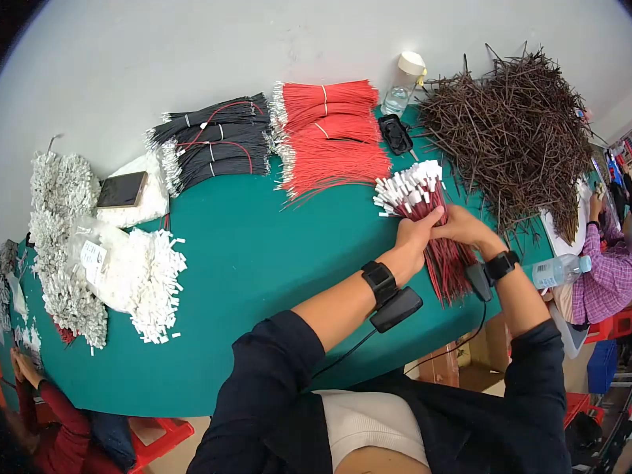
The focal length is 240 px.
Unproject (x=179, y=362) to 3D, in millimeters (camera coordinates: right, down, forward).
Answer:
(-265, 235, 367)

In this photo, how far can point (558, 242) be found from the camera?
0.49 meters

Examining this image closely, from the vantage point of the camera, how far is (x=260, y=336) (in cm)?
27.2

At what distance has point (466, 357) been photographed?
1.08 metres

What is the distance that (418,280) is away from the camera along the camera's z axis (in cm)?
45.7

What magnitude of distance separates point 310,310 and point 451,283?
27.6 cm

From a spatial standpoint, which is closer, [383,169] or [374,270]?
[374,270]

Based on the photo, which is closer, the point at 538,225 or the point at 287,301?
the point at 287,301

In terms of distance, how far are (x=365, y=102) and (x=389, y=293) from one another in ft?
1.33

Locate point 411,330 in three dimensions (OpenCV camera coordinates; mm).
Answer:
(176, 174, 403)

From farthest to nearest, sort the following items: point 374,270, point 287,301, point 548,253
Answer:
1. point 548,253
2. point 287,301
3. point 374,270

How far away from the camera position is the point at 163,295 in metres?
0.39

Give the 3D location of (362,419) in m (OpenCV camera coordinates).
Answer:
(0.045, 0.193, 0.200)

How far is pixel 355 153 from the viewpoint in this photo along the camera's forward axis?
49.1 cm

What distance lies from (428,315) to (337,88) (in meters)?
0.51

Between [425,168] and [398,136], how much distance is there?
7.00 inches

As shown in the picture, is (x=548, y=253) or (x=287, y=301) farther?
(x=548, y=253)

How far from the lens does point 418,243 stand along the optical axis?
1.113 ft

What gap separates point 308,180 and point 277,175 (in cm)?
6.4

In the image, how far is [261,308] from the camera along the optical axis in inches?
16.25

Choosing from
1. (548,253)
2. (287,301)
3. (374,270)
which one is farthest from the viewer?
(548,253)

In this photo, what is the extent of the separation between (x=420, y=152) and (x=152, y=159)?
634 mm

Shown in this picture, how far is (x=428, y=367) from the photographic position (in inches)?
37.84
